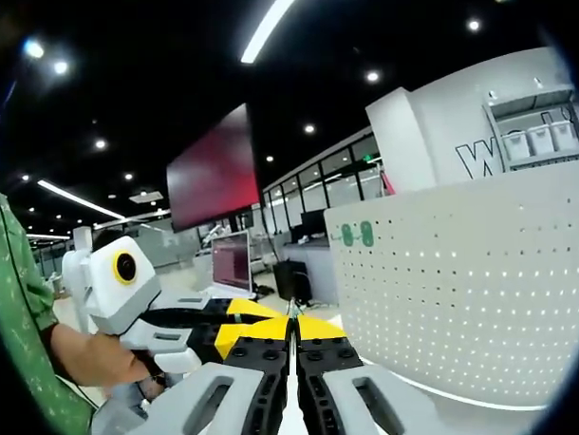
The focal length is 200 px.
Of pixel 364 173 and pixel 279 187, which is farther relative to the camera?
pixel 279 187

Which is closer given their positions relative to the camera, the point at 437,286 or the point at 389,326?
the point at 437,286

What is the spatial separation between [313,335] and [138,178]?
16.236 feet

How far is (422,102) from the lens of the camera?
6.422ft

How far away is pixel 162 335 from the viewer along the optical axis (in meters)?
0.103

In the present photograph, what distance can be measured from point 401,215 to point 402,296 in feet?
0.442

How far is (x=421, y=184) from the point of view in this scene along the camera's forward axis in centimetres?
206.1

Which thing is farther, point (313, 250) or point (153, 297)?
point (313, 250)

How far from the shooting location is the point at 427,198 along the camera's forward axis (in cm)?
21.9

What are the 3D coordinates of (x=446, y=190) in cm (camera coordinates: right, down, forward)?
(19.4, -3.5, 19.1)

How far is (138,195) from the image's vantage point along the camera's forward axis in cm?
415.8

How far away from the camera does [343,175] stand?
4227 millimetres

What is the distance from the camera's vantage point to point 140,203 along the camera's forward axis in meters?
4.763

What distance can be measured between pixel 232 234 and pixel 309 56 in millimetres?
2497

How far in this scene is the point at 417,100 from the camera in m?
2.021

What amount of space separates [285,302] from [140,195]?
14.868 ft

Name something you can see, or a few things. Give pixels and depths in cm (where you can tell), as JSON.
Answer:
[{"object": "mounting plate", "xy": [460, 283], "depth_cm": 18.0}, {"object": "green patterned sleeve", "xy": [14, 312]}]

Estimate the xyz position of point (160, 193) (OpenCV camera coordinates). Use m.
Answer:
(-3.538, -0.690, 4.684)
